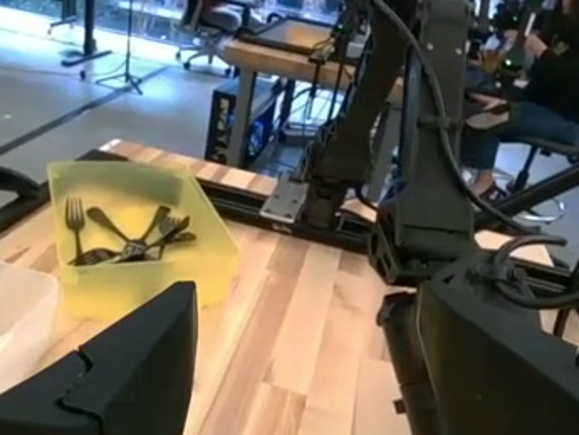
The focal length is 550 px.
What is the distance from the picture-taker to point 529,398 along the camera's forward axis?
7.2 centimetres

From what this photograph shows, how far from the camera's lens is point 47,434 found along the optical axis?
47 millimetres

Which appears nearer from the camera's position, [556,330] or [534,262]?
[556,330]

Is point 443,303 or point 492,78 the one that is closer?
point 443,303

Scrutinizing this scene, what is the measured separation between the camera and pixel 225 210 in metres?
0.777

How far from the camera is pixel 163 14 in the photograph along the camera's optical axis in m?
4.319

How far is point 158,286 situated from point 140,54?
14.126 ft

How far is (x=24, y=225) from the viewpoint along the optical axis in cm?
65.1

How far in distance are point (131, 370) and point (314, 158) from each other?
665 millimetres

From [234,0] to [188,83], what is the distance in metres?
0.728

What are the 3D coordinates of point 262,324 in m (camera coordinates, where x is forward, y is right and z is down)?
(0.582, -0.030, 0.114)

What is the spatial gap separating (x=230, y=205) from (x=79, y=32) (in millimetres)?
4423

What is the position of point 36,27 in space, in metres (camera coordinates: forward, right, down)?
(4.525, -2.188, -1.636)

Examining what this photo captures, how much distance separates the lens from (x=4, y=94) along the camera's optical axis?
334.0cm

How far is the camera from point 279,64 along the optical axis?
194.4 cm

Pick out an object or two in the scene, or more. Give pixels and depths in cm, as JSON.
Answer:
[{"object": "person", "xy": [569, 29], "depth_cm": 225.6}]

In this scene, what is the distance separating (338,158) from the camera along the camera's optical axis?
0.689 meters

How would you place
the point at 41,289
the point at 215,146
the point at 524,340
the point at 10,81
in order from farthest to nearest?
1. the point at 10,81
2. the point at 215,146
3. the point at 41,289
4. the point at 524,340
